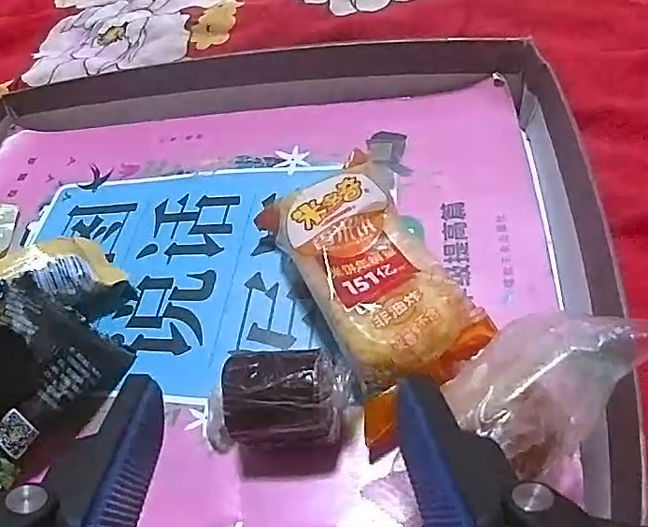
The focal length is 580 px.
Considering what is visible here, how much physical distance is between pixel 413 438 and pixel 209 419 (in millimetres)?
87

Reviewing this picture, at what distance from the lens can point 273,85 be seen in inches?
11.11

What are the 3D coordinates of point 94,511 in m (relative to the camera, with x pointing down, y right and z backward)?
(0.038, -0.034, -0.076)

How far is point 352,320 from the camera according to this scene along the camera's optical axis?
163mm

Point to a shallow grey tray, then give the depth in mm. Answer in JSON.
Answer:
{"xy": [579, 184], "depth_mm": 188}

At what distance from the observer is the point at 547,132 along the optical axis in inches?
8.83

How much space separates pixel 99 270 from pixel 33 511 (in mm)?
151

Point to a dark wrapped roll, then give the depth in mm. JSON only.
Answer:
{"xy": [277, 399], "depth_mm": 149}

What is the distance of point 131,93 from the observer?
296mm

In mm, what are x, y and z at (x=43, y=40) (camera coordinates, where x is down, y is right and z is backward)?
(-179, -224, -397)

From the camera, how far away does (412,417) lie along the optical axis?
10.8cm

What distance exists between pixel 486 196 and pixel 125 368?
0.15 meters

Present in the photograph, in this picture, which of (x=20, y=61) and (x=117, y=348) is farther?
(x=20, y=61)

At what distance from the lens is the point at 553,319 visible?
0.13 metres

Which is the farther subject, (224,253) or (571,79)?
(571,79)

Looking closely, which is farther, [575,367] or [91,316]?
[91,316]

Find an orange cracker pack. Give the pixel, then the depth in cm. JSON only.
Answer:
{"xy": [373, 287], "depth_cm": 17.0}

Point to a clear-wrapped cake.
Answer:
(542, 390)

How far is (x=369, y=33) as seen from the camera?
12.07 inches

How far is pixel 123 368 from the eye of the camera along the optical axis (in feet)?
0.62

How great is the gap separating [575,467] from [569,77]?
0.19m
